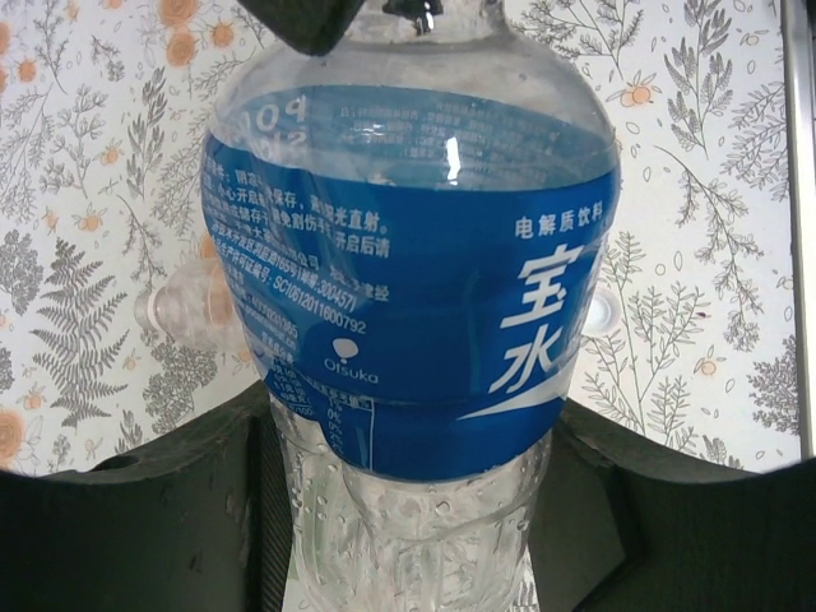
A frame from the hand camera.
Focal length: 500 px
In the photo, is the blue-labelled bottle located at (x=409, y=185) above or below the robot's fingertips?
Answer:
above
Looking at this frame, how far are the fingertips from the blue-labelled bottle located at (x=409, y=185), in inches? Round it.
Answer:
about 4 inches
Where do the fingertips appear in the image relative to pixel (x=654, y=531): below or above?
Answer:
above
